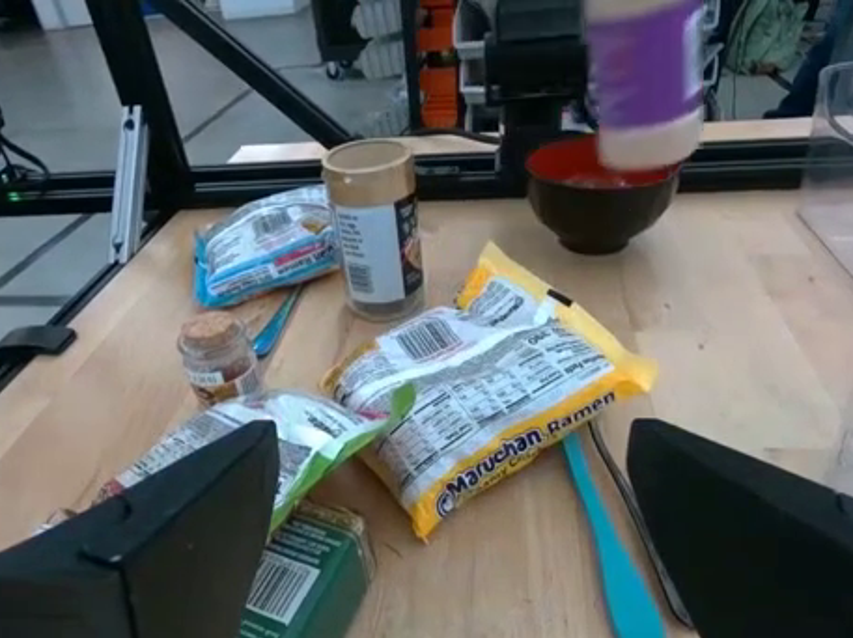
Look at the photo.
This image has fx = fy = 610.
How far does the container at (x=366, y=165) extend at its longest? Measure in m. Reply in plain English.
In real life, the container at (x=366, y=165) is about 0.120m long.
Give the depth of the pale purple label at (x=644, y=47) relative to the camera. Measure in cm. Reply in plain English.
Measured from the camera, the pale purple label at (x=644, y=47) is 25.3cm away.
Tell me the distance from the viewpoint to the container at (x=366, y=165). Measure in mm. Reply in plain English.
In camera coordinates, the container at (x=366, y=165) has a depth of 381mm.
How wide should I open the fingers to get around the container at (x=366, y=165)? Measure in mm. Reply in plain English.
The container at (x=366, y=165) measures 51mm across.
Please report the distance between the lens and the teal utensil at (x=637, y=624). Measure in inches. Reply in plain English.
In this image, the depth of the teal utensil at (x=637, y=624) is roughly 9.2in.
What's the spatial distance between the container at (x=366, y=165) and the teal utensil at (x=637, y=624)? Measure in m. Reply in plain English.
A straight line from the container at (x=366, y=165) to the teal utensil at (x=637, y=624) would be 0.288m long.
